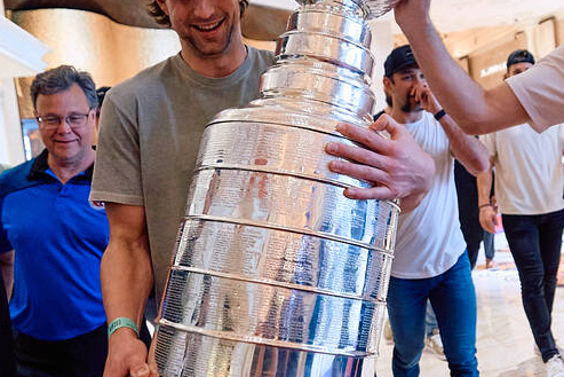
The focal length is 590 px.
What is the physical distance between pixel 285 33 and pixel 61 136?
1.58 metres

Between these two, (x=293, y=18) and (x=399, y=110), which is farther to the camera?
(x=399, y=110)

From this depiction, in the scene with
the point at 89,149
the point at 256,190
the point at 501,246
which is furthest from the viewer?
the point at 501,246

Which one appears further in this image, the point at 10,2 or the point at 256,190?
the point at 10,2

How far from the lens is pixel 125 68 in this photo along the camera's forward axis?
544 inches

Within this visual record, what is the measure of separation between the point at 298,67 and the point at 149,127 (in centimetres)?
52

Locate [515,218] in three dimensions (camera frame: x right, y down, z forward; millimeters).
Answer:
(1549, 195, 3709)

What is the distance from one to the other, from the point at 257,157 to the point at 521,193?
3155 mm

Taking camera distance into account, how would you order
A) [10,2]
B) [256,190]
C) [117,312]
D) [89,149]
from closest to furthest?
[256,190], [117,312], [89,149], [10,2]

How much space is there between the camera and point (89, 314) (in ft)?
7.55

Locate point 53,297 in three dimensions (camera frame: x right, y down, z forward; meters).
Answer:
(-0.79, 0.38, 2.33)

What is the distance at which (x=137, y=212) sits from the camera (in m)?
1.46

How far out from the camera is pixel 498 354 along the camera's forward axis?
430 cm

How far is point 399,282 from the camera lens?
2.61 metres

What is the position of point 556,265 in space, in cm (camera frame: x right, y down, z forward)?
(195, 54, 393)

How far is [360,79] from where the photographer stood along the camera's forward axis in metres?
1.09

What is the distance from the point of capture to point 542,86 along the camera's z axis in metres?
1.47

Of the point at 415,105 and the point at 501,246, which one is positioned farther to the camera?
the point at 501,246

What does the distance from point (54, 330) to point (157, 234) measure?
1.09m

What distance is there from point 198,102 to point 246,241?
1.97 ft

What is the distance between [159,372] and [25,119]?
1233 cm

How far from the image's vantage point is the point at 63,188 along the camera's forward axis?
2.48 m

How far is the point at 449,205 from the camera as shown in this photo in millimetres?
2657
